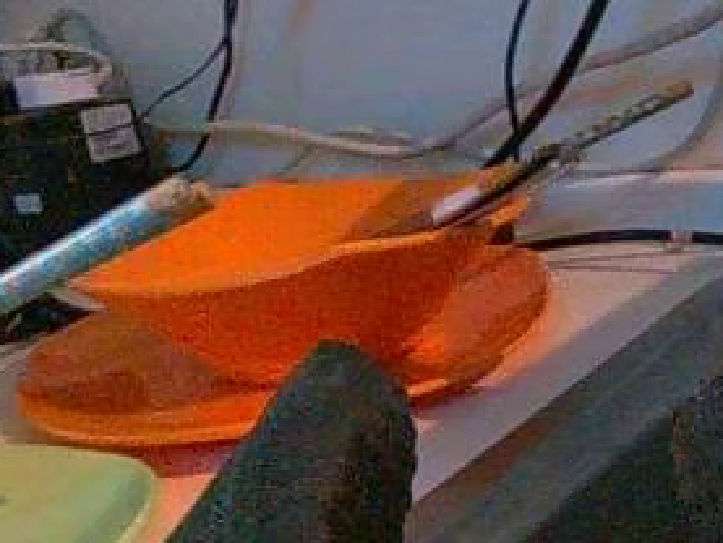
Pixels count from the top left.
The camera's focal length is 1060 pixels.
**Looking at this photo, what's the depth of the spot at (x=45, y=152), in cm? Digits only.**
66.9

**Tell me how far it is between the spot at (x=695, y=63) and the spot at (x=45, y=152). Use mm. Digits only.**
394

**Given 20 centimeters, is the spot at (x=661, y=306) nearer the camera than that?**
No

